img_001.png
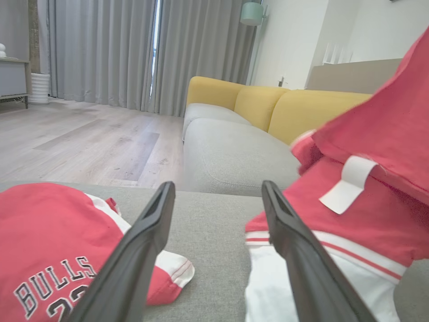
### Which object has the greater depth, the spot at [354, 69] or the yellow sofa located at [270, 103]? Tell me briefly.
The yellow sofa located at [270, 103] is further away.

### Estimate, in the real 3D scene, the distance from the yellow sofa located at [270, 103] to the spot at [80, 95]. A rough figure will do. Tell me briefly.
Around 3.0 m, point to point.

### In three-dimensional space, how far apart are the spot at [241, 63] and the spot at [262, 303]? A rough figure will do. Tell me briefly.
Around 3.7 m, point to point.

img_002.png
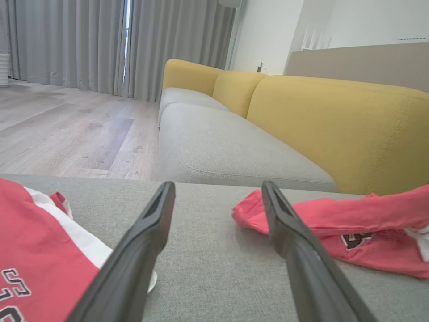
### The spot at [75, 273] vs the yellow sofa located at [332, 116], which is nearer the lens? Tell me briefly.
That would be the spot at [75, 273].

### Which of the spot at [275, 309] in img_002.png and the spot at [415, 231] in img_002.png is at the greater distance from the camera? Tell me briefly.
The more distant is the spot at [415, 231] in img_002.png.

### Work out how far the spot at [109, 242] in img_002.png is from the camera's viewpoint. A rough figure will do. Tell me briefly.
Roughly 0.2 m from the viewpoint.

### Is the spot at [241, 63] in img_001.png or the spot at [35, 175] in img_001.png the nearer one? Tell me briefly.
Going with the spot at [35, 175] in img_001.png.

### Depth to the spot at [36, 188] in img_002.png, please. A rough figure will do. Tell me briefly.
Depth: 0.3 m.

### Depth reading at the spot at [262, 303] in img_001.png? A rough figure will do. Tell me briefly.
About 0.2 m.

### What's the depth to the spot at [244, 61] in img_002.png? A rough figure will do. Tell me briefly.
Roughly 2.7 m.

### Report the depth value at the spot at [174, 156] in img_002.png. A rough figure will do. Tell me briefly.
The spot at [174, 156] in img_002.png sits about 0.7 m away.

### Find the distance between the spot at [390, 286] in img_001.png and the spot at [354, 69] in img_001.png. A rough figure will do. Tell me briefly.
Roughly 1.5 m in a straight line.

